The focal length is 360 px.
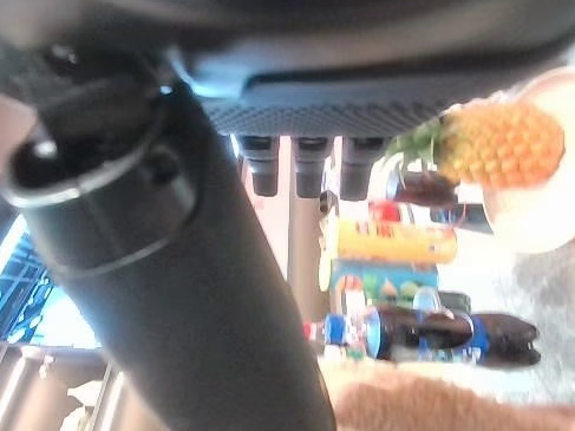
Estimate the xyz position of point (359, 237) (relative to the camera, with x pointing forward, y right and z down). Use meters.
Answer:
(0.543, 0.108, 0.034)

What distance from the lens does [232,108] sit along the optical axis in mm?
68

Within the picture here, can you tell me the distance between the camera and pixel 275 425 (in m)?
0.085

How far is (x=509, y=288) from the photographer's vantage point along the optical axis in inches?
17.24

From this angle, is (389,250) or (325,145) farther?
(389,250)

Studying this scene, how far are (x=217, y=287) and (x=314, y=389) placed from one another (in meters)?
0.048

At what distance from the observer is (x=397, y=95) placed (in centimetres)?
6.2

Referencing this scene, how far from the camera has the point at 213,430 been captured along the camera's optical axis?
78 millimetres

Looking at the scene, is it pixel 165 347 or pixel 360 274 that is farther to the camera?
pixel 360 274

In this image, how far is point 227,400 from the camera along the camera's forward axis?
0.074 m

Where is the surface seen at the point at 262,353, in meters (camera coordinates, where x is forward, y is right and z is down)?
(0.073, -0.005, 0.029)

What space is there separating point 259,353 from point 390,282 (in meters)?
0.518

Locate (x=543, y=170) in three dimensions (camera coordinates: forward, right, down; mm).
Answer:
(316, 222, -39)

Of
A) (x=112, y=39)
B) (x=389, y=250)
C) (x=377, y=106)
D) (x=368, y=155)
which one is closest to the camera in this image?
(x=112, y=39)

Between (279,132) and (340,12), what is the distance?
1.70 inches

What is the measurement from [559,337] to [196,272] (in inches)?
17.26

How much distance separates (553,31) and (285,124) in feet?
0.157

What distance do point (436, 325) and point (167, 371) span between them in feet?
1.088

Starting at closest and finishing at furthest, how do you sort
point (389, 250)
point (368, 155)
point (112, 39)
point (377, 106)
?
point (112, 39)
point (377, 106)
point (368, 155)
point (389, 250)

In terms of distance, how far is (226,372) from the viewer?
0.070 metres

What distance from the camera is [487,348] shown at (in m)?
0.341

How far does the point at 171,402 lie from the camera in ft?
0.231
